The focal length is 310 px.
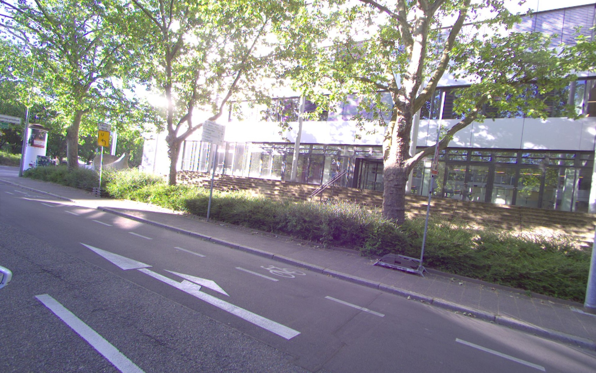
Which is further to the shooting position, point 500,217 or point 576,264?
point 500,217

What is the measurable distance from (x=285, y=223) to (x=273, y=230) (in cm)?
63

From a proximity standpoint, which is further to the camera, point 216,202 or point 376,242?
point 216,202

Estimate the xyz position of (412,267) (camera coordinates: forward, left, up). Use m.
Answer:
(7.11, -2.63, -1.61)

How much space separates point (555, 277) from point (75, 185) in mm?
21219

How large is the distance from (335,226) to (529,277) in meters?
4.58

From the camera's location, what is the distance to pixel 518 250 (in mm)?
7300

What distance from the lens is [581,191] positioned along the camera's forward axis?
17.4m

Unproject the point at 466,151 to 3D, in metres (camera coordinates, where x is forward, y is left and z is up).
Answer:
(22.60, -12.31, 3.08)

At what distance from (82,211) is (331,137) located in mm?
16911

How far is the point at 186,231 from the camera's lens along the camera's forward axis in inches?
367

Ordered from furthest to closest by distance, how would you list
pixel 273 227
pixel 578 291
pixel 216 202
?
pixel 216 202
pixel 273 227
pixel 578 291

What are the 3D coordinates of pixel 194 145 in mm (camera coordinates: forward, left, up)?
(34069, 11644, 5240)

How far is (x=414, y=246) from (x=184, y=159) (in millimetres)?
30028

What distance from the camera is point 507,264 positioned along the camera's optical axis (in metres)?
6.78

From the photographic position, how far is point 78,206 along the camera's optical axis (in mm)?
11995

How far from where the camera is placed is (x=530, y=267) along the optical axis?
21.8ft

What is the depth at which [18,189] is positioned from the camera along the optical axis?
50.9ft

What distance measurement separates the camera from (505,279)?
673 cm

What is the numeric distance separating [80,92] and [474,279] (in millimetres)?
20855

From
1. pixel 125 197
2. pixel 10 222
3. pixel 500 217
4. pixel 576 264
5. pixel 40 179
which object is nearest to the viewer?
pixel 576 264

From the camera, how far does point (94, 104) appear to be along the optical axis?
65.5 feet

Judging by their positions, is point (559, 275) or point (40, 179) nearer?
point (559, 275)
